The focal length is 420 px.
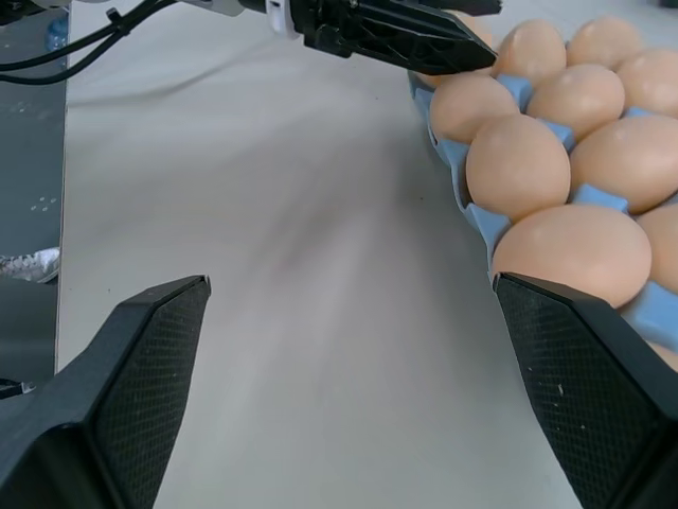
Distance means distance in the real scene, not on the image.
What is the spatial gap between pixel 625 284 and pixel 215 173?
0.21 meters

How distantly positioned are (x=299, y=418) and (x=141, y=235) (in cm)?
12.9

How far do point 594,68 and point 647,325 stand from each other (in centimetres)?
12.6

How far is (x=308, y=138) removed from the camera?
264mm

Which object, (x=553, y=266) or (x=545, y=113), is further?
(x=545, y=113)

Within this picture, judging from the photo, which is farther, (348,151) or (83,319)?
(348,151)

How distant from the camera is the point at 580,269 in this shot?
13.2 cm

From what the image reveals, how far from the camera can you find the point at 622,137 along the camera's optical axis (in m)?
0.17

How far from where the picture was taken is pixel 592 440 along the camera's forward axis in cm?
6.6

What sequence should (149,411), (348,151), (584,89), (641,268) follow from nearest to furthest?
(149,411) < (641,268) < (584,89) < (348,151)

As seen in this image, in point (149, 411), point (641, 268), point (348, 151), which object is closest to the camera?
point (149, 411)

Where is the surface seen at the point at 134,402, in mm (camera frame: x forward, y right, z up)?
(64, -31, -23)

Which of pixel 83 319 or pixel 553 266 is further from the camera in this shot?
pixel 83 319

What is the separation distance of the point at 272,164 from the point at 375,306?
0.11m

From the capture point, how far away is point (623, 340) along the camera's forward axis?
6.5 cm

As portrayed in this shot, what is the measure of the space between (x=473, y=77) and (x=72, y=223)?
22.2 centimetres

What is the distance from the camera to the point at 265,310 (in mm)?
191

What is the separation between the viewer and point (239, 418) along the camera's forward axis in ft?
0.54

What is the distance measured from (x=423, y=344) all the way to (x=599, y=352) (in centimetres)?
11.3

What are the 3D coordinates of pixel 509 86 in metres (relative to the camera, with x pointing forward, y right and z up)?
(0.215, 0.091, 0.087)

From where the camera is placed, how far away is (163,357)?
7.4 centimetres

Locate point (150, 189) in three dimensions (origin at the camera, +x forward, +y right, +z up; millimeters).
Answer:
(241, -106, 38)

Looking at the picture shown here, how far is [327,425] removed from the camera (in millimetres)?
159
